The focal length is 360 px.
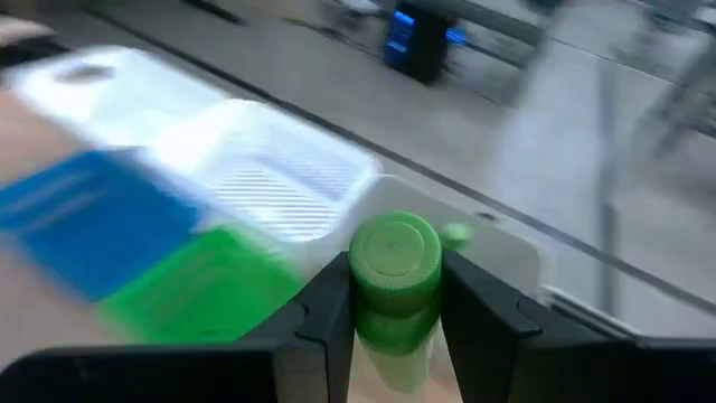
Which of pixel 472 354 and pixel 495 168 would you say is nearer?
pixel 472 354

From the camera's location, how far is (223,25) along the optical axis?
2712mm

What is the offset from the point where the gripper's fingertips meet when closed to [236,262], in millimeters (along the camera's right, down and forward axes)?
(-126, 37, 217)

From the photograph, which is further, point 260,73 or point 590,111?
point 590,111

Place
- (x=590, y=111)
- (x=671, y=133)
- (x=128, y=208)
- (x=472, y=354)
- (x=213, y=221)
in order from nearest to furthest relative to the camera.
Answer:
(x=472, y=354), (x=213, y=221), (x=128, y=208), (x=671, y=133), (x=590, y=111)

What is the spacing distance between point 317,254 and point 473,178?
73.99 inches

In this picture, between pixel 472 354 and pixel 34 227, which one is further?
pixel 34 227

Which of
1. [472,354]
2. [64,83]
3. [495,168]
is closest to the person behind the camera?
[472,354]

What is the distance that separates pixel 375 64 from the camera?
2834 mm

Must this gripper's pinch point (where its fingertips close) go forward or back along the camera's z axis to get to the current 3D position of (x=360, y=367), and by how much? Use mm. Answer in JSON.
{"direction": "forward", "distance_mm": 205}

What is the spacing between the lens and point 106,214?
0.371 m

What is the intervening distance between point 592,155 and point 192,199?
9.612ft

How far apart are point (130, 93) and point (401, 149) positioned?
5.577ft

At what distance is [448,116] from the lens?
2504 millimetres

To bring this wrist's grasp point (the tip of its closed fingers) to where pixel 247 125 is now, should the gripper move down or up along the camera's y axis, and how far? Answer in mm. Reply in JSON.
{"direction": "up", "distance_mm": 111}

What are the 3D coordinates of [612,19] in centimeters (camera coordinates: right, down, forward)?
(257.8, -189.5, 374.0)

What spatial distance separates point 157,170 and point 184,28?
273.3cm

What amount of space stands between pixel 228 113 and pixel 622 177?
281.4 cm

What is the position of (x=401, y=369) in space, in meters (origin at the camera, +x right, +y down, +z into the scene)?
(0.011, 0.053, 0.114)

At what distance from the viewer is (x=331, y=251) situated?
1.155 feet

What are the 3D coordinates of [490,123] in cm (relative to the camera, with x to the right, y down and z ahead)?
(89.5, -55.4, 258.2)

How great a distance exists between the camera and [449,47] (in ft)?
8.554

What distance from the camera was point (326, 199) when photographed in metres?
0.450

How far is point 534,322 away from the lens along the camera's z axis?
0.063m

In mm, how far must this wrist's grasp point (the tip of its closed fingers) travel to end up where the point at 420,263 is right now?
24

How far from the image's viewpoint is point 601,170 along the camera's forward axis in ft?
8.096

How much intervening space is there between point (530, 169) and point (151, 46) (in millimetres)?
2513
